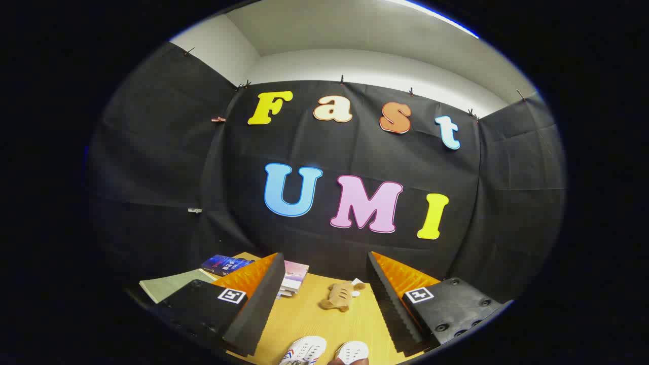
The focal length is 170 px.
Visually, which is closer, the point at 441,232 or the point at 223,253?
the point at 441,232

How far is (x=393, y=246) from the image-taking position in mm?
830

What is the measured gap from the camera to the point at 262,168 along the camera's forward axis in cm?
100.1

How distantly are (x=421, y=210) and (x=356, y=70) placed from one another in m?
1.298

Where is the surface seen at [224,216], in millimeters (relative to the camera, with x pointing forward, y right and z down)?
(1015, -753, 228)

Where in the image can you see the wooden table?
(304,317)

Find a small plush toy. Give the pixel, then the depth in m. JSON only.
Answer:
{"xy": [338, 296], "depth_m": 0.528}

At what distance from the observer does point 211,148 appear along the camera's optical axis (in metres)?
1.053

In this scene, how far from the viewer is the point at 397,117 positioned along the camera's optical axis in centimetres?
89.1

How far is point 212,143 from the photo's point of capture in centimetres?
106.2

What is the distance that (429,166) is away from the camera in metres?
0.838

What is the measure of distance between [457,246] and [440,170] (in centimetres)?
57.0

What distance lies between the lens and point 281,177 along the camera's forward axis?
968 mm

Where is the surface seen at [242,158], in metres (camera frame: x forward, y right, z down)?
(1.039, -0.605, -0.243)

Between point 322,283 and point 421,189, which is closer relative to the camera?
point 322,283

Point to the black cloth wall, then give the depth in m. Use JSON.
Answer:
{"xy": [324, 243], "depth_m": 0.889}

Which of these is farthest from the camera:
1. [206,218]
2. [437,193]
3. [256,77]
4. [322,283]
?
[256,77]

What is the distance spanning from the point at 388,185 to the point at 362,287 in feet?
2.008

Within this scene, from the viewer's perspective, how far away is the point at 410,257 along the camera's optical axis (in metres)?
0.808

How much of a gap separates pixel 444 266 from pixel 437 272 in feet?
0.204
